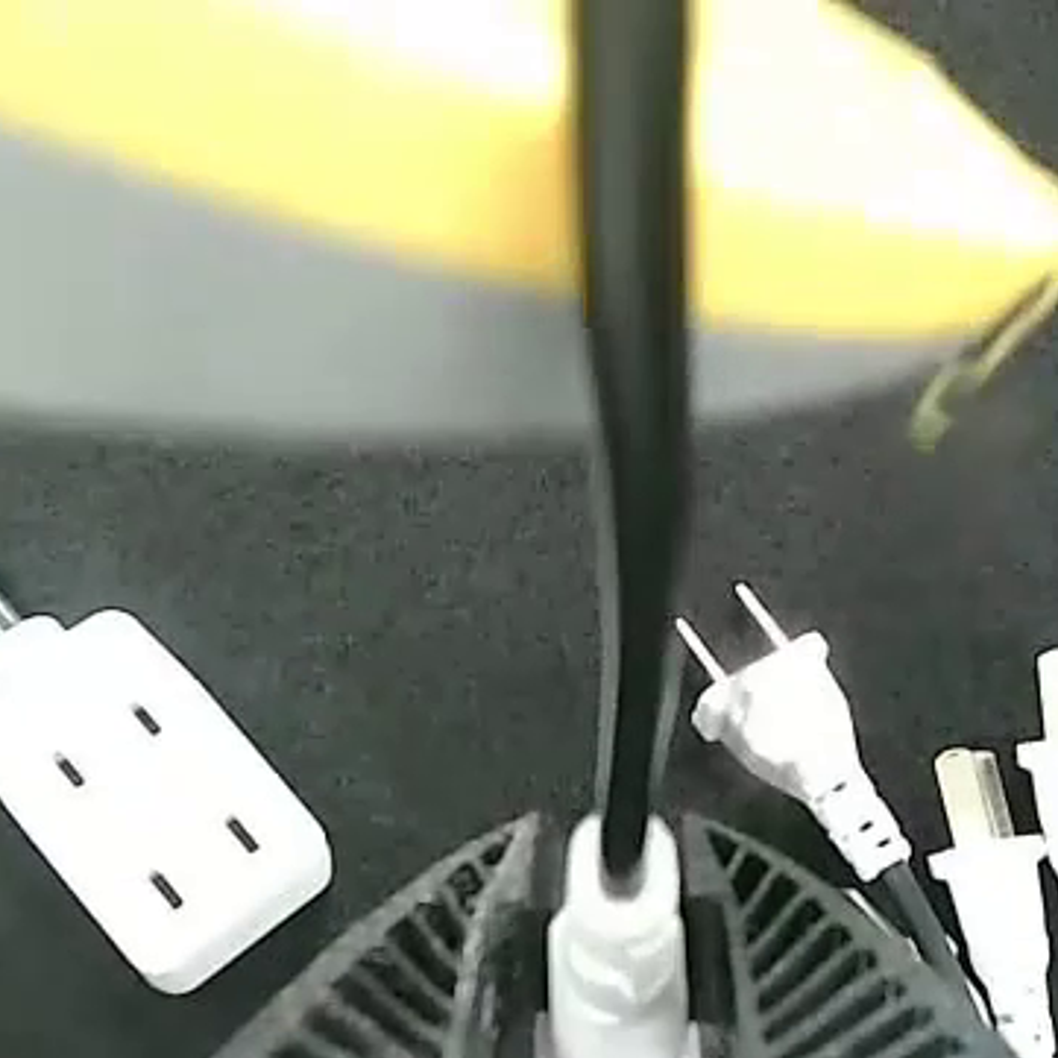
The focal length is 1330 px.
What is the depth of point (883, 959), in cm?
10.7
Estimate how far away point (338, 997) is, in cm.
10.0
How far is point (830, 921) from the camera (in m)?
0.11
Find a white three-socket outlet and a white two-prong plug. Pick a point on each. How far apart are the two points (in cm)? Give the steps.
White three-socket outlet: at (142, 801), depth ≈ 18.4 cm
White two-prong plug: at (613, 1033), depth ≈ 11.8 cm
Difference in the image plane ≈ 7.1 cm
Depth difference = 18.4 - 11.8 = 6.6 cm
Straight-line distance = sqrt(difference in the image plane^2 + depth difference^2) = sqrt(7.1^2 + 6.6^2) = 9.7 cm
